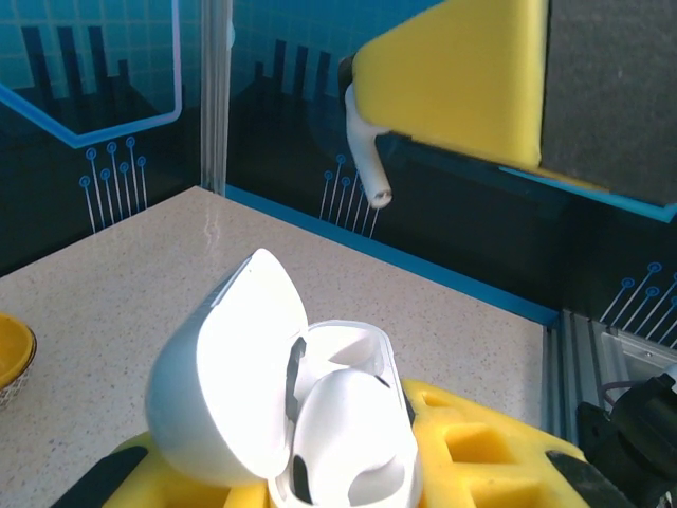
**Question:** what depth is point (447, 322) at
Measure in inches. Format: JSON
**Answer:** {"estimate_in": 24.7}

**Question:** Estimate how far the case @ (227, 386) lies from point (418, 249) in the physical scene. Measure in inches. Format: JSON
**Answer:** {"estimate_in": 29.2}

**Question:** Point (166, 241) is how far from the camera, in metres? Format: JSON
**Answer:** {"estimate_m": 0.673}

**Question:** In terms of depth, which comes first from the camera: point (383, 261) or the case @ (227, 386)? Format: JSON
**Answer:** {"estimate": "case @ (227, 386)"}

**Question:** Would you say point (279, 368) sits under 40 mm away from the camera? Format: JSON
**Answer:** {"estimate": false}

